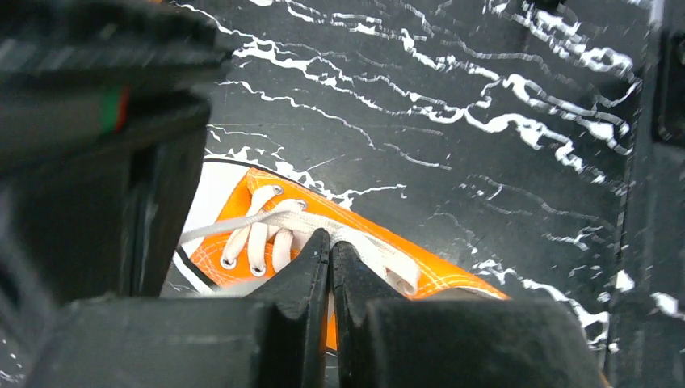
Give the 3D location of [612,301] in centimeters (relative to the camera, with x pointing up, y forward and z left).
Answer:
(-7.0, 23.4, -18.7)

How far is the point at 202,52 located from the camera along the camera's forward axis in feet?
0.277

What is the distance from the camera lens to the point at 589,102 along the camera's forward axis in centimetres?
29.1

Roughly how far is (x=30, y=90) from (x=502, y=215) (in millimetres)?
263

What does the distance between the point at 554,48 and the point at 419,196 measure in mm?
197

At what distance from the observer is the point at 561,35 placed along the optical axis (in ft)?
1.035

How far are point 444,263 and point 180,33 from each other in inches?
6.05

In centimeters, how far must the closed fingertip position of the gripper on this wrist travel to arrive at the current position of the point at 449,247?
12.4

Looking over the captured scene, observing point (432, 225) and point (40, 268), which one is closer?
point (40, 268)

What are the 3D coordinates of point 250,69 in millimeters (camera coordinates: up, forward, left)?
(105, 286, 70)

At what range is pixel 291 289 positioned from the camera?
8.6cm

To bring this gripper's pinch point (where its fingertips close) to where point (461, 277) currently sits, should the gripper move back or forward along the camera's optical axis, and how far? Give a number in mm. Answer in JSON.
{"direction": "forward", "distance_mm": 25}

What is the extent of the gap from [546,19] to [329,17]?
202 millimetres

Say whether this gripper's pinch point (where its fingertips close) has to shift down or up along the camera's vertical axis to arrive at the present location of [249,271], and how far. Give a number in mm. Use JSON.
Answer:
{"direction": "down", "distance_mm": 23}

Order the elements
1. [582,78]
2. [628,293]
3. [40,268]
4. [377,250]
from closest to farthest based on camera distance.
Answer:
1. [40,268]
2. [377,250]
3. [628,293]
4. [582,78]

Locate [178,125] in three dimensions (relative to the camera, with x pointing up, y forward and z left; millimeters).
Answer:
(16, 78, 35)

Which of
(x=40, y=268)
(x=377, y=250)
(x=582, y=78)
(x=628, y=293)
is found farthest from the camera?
(x=582, y=78)

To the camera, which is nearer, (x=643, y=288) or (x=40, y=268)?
(x=40, y=268)

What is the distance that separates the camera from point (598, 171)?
268 millimetres

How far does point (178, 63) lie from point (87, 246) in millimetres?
42

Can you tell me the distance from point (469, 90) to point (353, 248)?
22.3 cm

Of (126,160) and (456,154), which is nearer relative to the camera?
(126,160)

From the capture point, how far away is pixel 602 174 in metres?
0.267

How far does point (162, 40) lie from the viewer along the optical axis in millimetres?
74

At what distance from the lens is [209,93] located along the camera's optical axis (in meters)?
0.276

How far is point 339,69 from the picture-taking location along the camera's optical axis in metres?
0.290

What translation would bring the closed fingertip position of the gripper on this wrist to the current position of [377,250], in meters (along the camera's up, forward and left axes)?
(-0.008, 0.023, -0.023)
